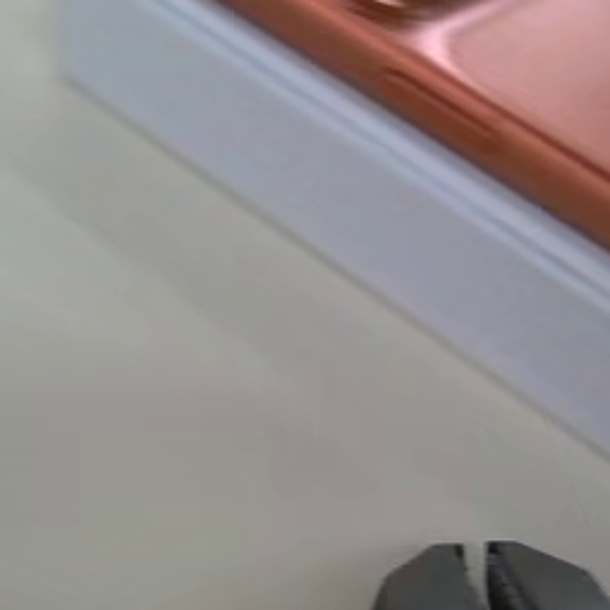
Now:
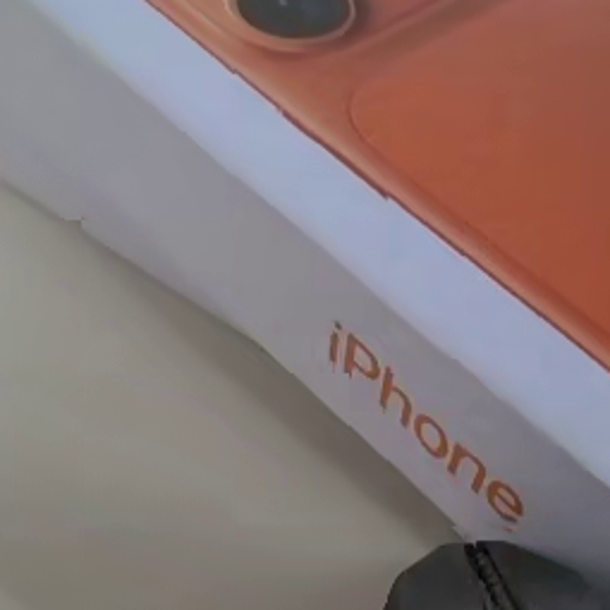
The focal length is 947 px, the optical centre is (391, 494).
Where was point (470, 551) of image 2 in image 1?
on the gripper
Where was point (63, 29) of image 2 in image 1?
moved
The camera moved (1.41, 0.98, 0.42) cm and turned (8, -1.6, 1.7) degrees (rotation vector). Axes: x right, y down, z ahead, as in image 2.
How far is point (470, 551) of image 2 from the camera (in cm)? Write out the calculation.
Same point in image 1: it moves with the camera, so can't triangulate
Depth ≈ 8.9 cm
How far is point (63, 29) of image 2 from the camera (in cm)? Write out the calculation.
Same point in image 1: it moved, so can't triangulate
Depth ≈ 9.4 cm
